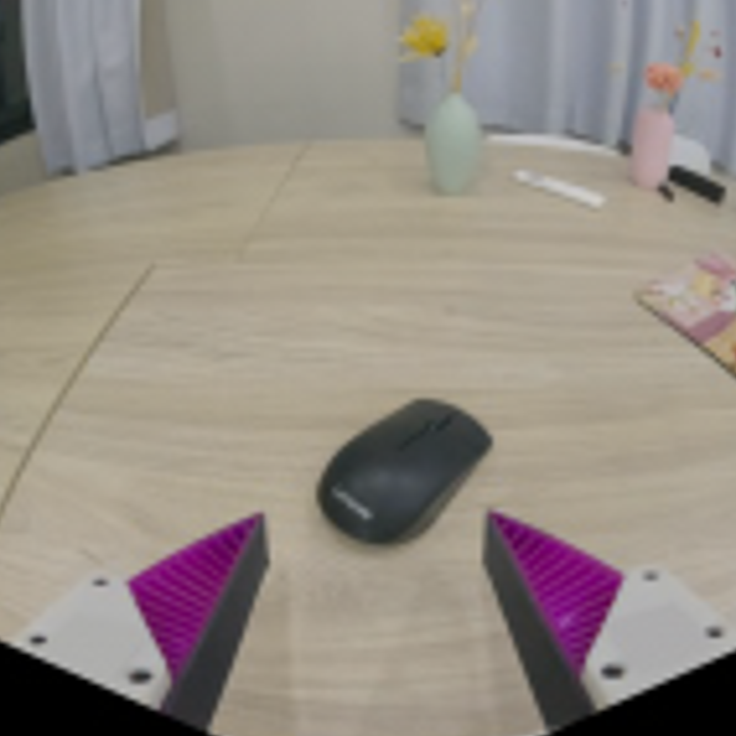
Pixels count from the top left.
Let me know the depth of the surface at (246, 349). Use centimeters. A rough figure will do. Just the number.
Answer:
34
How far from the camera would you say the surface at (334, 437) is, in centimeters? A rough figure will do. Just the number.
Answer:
28
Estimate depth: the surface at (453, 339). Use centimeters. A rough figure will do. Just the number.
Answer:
34
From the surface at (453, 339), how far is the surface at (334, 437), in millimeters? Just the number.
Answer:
127
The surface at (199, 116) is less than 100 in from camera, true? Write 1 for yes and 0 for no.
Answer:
1
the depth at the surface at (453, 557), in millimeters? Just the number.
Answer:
216
